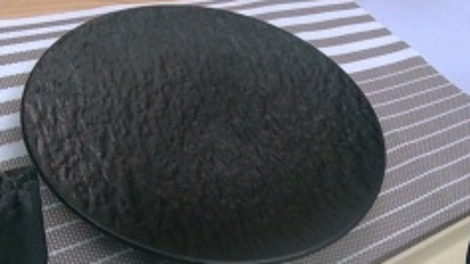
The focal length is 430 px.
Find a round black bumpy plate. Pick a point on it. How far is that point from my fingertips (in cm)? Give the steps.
Where the fingertips would meet: at (253, 198), depth ~ 11.4 cm
Round black bumpy plate: at (203, 130), depth ~ 25.8 cm
Ahead = object depth - fingertip depth = 25.8 - 11.4 = 14.4 cm
Right of the fingertips ~ -1.8 cm
Down from the fingertips ~ -3.1 cm
Distance = sqrt(ahead**2 + right**2 + down**2) = sqrt(14.4**2 + (-1.8)**2 + (-3.1)**2) = 14.8 cm
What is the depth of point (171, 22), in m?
0.305
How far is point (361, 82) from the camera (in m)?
0.333
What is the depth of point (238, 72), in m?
0.295
